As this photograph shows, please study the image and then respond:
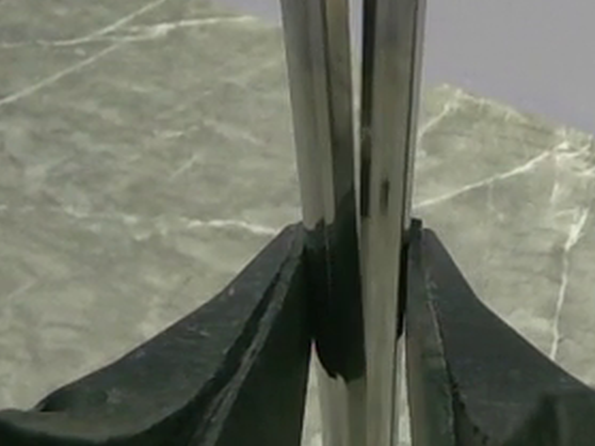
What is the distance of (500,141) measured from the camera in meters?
0.494

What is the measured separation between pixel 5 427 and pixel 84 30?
0.577 m

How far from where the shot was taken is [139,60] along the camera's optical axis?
1.843 feet

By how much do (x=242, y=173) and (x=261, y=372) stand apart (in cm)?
39.9

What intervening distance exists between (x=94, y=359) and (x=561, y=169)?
0.273 metres

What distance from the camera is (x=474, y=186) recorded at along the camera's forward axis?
1.551 ft

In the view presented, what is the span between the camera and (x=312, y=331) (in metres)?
0.144

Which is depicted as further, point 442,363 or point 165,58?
point 165,58

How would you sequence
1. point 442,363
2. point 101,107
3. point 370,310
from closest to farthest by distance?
point 442,363 → point 370,310 → point 101,107

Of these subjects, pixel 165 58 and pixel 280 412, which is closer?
pixel 280 412

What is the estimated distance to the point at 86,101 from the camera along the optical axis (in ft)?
1.770

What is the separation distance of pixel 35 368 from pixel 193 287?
83 mm

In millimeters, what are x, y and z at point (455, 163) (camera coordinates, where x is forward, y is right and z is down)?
(485, 93, -35)

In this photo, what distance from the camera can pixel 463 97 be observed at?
0.520 m

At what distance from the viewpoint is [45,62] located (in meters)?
0.566

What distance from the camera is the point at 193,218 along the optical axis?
472 millimetres

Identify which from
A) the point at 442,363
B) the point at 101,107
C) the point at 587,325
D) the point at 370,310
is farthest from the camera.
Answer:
the point at 101,107

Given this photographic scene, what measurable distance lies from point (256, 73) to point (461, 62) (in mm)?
133

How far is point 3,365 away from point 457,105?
0.292m

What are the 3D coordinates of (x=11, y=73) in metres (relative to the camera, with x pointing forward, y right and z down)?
(0.561, -0.185, -0.098)

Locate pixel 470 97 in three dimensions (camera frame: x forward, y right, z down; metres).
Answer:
(0.519, 0.109, -0.080)

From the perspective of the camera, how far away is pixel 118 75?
0.553 m

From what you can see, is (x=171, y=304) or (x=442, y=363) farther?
(x=171, y=304)
